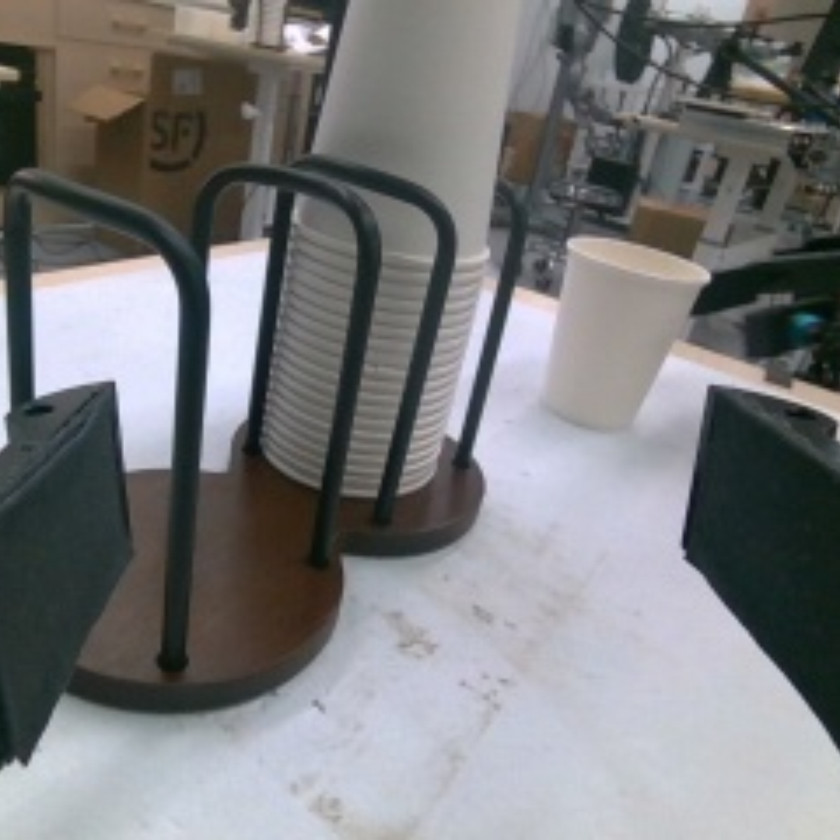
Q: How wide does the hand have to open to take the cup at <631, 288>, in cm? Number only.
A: 6.1
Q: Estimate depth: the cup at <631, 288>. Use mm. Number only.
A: 380
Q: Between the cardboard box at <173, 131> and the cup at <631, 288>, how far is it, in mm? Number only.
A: 2282
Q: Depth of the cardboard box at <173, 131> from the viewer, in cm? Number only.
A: 239.5
